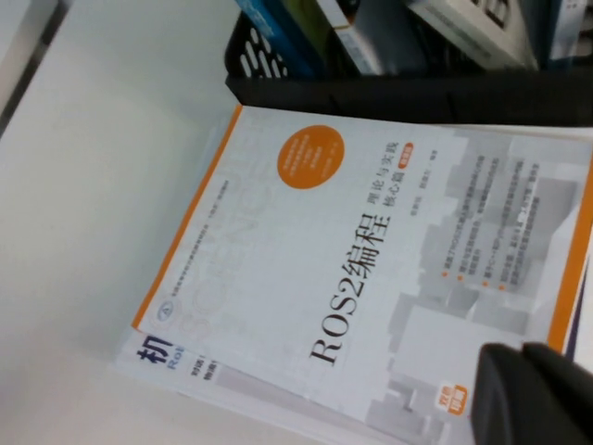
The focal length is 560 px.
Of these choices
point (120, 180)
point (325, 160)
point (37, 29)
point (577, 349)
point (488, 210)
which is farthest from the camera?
point (37, 29)

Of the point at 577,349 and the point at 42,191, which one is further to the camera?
the point at 42,191

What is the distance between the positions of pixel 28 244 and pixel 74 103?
163 mm

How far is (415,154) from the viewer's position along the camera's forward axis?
35.7cm

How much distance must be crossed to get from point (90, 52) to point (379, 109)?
39.2 centimetres

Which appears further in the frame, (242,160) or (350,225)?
(242,160)

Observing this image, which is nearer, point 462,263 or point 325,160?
point 462,263

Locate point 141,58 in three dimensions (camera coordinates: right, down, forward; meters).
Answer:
(-0.154, -0.179, 0.588)

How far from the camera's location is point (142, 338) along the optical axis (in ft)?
1.272

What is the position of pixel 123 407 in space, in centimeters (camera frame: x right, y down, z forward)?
(-12.5, 13.4, 42.4)

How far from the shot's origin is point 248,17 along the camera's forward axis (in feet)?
1.235

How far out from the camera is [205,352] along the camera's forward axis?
360 mm

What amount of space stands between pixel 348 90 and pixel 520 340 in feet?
0.626

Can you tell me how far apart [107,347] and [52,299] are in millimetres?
83

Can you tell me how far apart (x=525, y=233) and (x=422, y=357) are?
3.50 inches

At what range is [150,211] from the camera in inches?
19.53

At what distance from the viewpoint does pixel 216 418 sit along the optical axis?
1.287ft

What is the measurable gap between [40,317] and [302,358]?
0.282 metres

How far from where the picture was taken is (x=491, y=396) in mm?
106

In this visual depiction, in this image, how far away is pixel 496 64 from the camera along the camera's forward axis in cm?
34.2

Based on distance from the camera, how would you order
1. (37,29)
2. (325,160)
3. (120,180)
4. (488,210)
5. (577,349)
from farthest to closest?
(37,29)
(120,180)
(325,160)
(488,210)
(577,349)

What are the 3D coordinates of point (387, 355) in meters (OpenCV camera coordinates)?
(0.055, 0.069, 0.308)

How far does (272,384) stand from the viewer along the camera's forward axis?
33.0 cm
